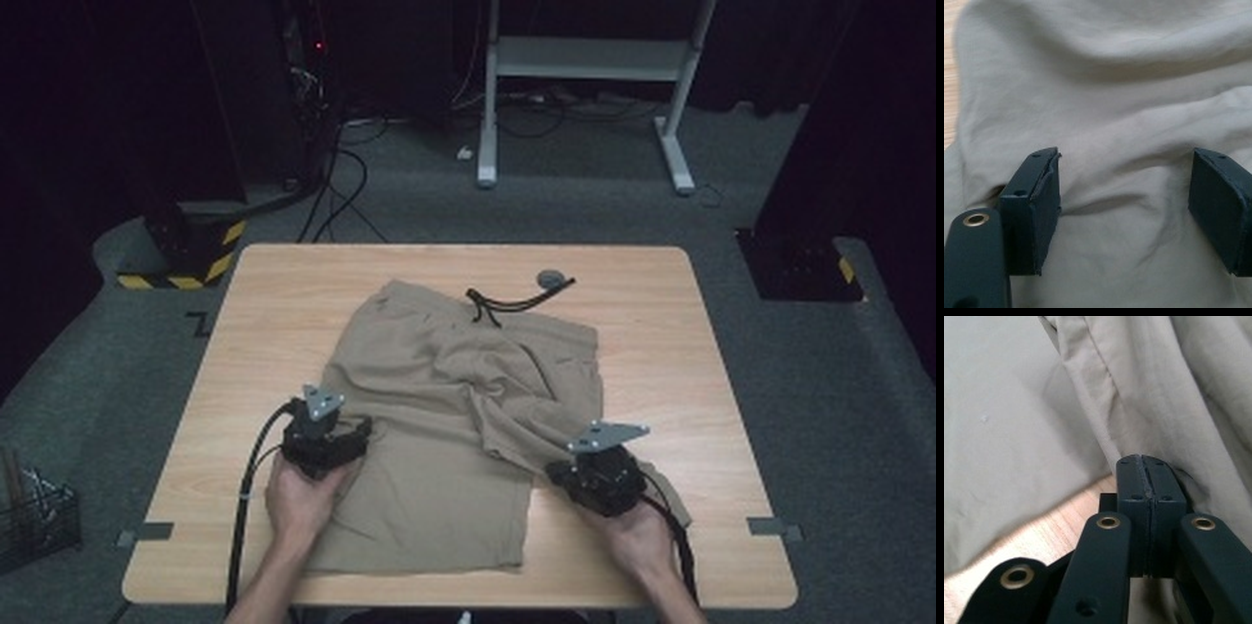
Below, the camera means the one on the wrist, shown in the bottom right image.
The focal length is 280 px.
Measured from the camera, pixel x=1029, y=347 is 180 millimetres away.
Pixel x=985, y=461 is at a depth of 150 millimetres.
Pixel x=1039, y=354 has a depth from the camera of 177 millimetres.
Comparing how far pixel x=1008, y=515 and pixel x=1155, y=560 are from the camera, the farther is pixel x=1008, y=515.
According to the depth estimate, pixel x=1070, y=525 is 130 millimetres from the camera.
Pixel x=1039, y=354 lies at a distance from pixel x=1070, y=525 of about 112 millimetres.
